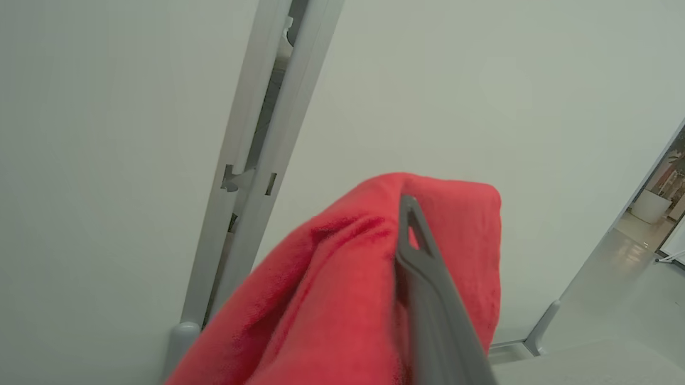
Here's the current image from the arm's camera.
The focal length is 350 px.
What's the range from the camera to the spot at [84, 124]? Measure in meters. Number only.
0.378

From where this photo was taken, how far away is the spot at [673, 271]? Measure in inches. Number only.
97.7

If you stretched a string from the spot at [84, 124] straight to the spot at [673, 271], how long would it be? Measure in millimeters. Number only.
3655

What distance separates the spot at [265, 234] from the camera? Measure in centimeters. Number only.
52.6

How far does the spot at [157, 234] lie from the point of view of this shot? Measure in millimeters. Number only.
468

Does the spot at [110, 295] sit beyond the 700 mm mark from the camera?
nope

